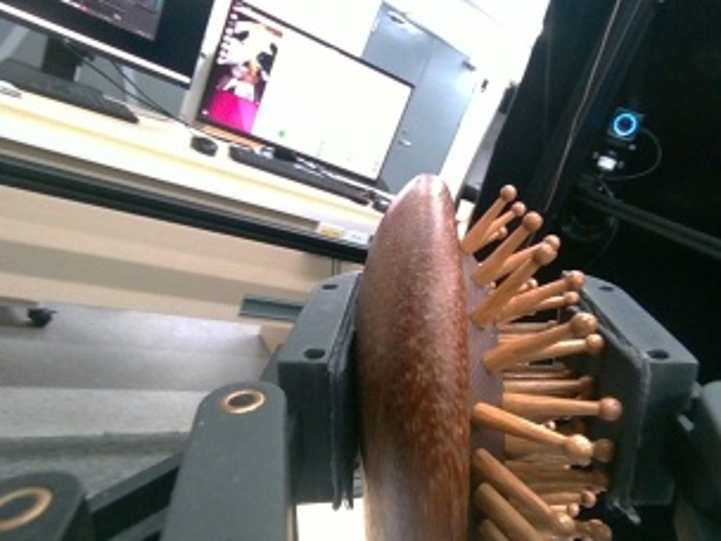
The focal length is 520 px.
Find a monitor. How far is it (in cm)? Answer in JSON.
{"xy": [297, 98], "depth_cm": 159.5}
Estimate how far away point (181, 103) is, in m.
1.563
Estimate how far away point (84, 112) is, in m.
1.211
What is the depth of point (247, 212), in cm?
123.1
